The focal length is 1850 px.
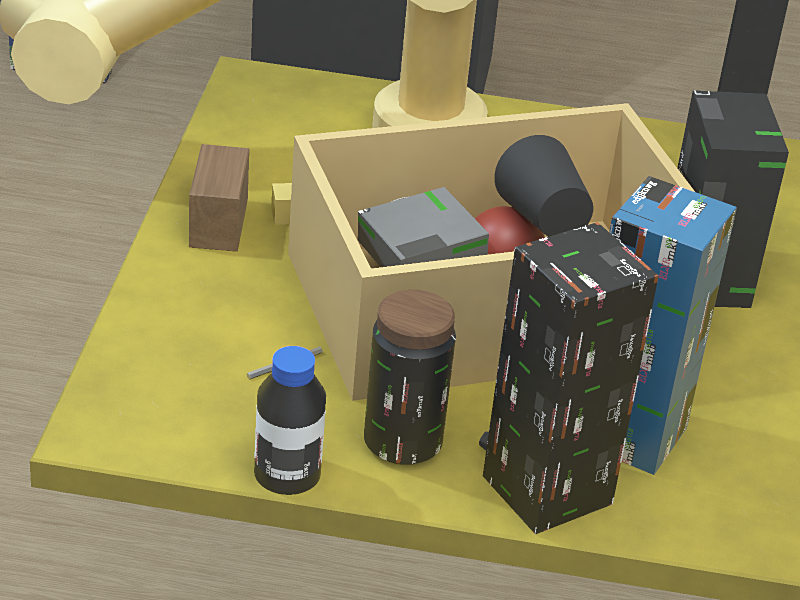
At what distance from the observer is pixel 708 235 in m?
1.292

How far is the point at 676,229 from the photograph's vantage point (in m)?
1.295

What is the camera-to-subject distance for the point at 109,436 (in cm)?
139.2

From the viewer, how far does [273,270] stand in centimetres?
157.6

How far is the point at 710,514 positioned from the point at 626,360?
16.7cm

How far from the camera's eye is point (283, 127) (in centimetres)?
175.9

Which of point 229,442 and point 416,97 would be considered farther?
point 416,97

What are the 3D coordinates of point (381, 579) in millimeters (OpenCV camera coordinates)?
(-25, 381, 2519)

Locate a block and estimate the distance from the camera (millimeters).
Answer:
(218, 197), 1559 millimeters

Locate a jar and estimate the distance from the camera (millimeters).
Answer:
[409, 376], 1333 millimeters

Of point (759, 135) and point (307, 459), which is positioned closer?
point (307, 459)

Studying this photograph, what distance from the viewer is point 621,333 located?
1.261 m

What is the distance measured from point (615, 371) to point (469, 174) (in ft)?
1.176

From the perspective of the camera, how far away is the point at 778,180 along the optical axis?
1.506 meters

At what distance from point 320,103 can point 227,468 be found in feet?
1.749

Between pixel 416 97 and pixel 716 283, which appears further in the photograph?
pixel 416 97

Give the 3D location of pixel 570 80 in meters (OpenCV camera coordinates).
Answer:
(0.336, -0.432, 3.644)

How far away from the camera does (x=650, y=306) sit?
49.66 inches

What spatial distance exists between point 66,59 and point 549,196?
0.431 metres
